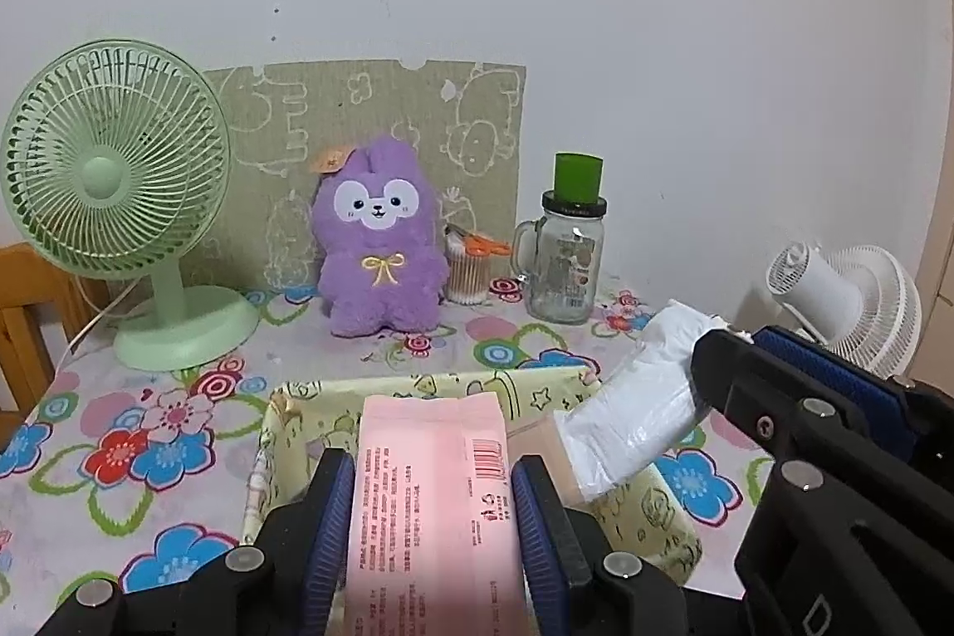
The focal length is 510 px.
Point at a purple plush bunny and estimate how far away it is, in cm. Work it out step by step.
Location: (374, 215)
Edges: (319, 242), (435, 231)
Span in the image = √((435 − 319)² + (242 − 231)²) = 117 px
Actual span ≈ 12.5 cm
Distance from the camera = focal length × actual span ÷ span in the image = 510 × 12.5 ÷ 117 = 54.5 cm
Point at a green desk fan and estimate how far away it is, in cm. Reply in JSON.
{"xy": [116, 140], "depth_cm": 32.7}
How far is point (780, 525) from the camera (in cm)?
5.7
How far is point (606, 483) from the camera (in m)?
0.13
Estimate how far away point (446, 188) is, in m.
0.62
